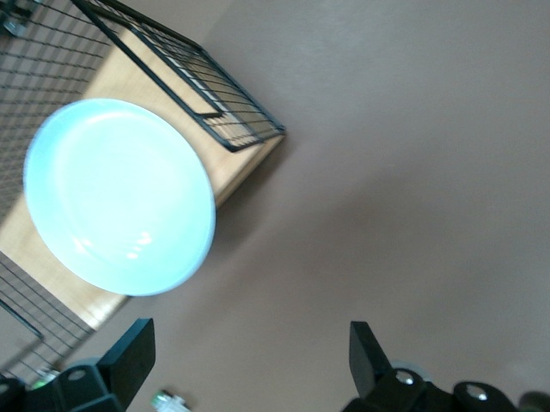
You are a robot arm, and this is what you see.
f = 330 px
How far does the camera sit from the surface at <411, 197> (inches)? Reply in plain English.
Roughly 17.4 inches from the viewpoint.
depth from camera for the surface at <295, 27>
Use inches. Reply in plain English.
It's about 16.1 inches away.
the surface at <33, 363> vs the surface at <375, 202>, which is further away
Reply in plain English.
The surface at <33, 363> is deeper.
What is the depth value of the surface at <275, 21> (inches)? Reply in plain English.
I'd estimate 16.1 inches.
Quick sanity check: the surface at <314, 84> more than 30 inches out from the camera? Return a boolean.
false
